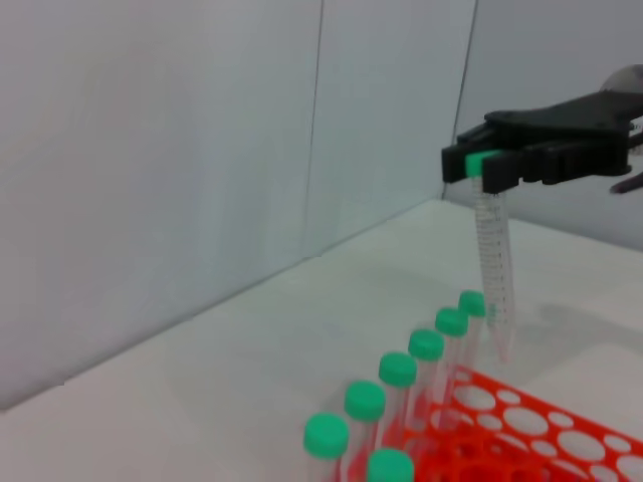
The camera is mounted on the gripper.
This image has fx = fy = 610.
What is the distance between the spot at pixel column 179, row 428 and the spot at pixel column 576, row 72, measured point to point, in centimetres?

70.7 centimetres

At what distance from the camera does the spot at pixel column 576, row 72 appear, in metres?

0.843 metres

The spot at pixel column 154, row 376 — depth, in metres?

0.499 metres

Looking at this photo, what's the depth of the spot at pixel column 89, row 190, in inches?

17.8 inches

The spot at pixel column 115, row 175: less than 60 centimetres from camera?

yes

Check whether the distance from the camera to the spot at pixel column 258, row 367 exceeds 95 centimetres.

no

